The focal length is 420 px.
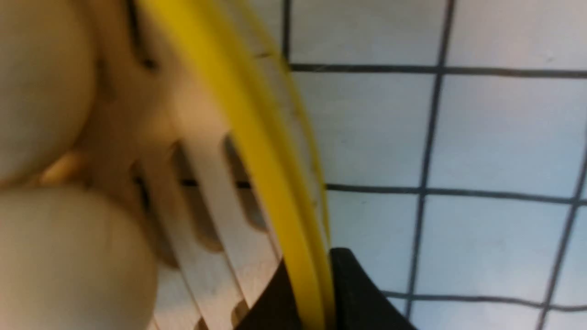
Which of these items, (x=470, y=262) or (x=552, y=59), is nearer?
(x=552, y=59)

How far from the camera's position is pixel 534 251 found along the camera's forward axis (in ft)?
0.478

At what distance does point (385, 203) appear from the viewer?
0.145 metres

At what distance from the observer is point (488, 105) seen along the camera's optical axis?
0.133 metres

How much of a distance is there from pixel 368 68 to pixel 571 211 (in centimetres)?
8.4

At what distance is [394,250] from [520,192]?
0.152 feet

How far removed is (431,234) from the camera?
5.79 inches

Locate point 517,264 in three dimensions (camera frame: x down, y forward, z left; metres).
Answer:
(0.032, 0.147, -0.076)

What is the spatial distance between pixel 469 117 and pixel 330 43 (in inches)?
1.98

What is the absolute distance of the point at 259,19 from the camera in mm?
131

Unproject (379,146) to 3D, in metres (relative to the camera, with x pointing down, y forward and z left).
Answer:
(-0.009, 0.140, -0.026)

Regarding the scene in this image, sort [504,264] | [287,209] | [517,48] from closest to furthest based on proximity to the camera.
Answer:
[287,209] → [517,48] → [504,264]

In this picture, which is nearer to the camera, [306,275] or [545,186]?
[306,275]

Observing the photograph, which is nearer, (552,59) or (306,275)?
(306,275)

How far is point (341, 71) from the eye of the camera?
5.27 inches

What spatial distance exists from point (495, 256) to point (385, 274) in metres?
0.039

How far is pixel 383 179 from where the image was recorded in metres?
0.143

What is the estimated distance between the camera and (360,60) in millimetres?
132

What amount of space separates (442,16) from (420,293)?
0.314 feet

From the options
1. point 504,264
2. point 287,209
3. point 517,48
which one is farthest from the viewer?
point 504,264

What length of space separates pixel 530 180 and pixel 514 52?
42 millimetres

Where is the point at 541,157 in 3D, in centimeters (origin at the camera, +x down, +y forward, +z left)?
(-0.5, 13.6, -7.8)

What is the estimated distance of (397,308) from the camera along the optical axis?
156 mm
